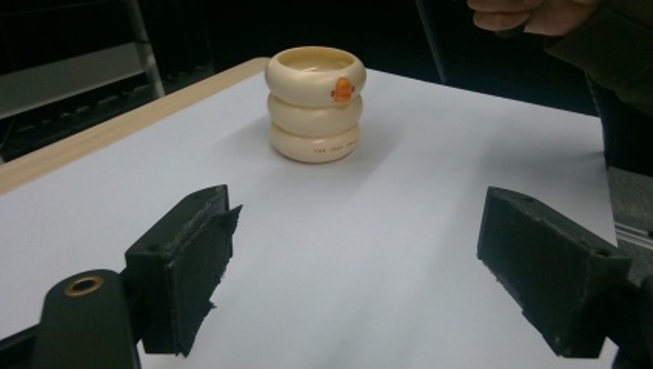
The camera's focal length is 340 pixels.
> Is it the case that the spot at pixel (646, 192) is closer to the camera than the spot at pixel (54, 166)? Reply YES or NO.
NO
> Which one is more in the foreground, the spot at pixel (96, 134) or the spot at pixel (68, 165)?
The spot at pixel (68, 165) is nearer the lens.
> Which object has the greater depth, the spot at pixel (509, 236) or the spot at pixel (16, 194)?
Probably the spot at pixel (16, 194).
